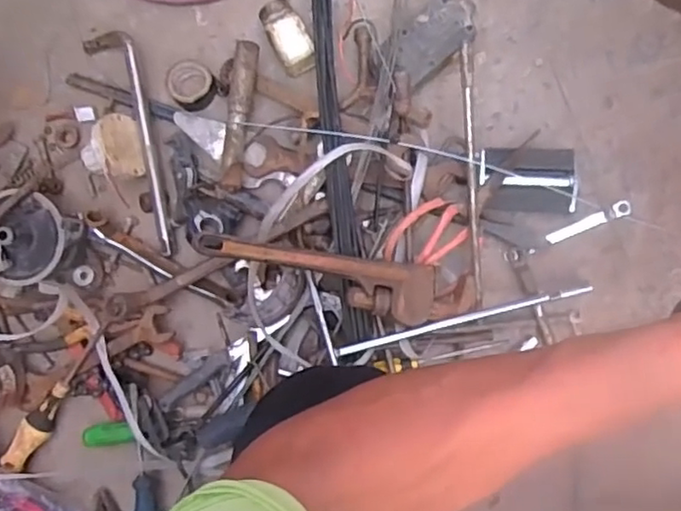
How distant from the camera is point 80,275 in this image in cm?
71.3

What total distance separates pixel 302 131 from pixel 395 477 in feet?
1.349

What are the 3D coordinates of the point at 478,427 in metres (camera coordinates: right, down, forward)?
(0.075, 0.094, 0.342)

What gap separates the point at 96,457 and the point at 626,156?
679mm

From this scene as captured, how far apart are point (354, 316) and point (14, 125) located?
0.446 metres

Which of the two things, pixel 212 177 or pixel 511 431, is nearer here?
pixel 511 431

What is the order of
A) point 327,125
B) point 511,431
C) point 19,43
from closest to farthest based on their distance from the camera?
1. point 511,431
2. point 327,125
3. point 19,43

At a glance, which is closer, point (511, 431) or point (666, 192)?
point (511, 431)

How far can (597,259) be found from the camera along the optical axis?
689 mm

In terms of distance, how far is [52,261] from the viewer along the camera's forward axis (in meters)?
0.689

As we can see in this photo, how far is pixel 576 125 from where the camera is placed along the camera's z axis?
707 millimetres

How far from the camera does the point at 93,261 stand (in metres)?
0.708

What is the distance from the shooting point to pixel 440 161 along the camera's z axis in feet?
2.233

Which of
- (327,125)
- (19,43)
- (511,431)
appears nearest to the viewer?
(511,431)

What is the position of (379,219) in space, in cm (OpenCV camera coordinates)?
(4.2, -3.9, 68.3)

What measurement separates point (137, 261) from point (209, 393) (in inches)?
6.59

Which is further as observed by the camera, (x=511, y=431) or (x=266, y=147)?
(x=266, y=147)

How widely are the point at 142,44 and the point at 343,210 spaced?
30.4cm

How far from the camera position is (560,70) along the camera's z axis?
716mm

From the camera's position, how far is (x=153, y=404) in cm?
66.9

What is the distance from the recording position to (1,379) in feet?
2.182

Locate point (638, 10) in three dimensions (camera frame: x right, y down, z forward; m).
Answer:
(0.334, -0.274, 0.715)

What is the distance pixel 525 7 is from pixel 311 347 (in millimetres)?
453
